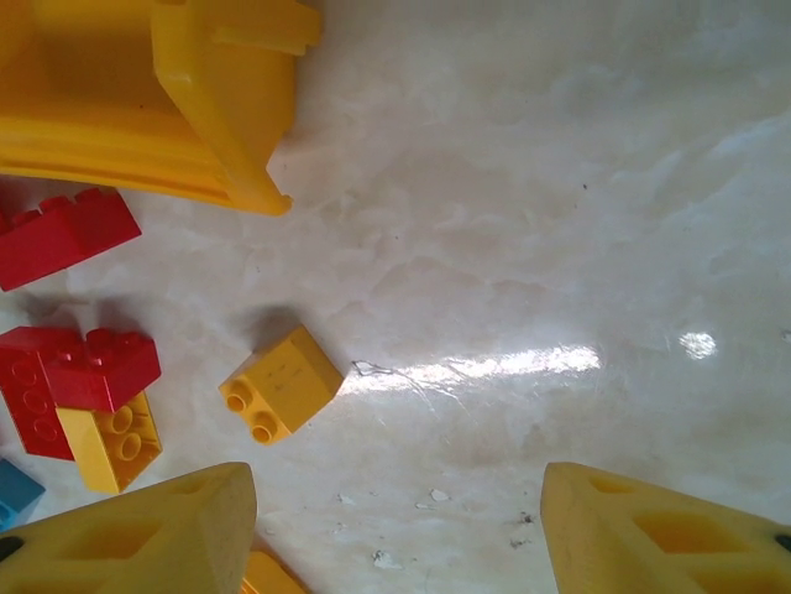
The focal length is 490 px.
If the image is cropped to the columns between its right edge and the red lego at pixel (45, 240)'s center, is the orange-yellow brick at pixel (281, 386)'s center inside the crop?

Yes

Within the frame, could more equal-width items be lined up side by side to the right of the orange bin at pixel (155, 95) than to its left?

Yes

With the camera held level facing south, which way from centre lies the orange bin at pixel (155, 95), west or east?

East

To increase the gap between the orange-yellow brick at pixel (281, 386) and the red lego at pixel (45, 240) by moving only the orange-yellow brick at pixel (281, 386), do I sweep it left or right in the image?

Right

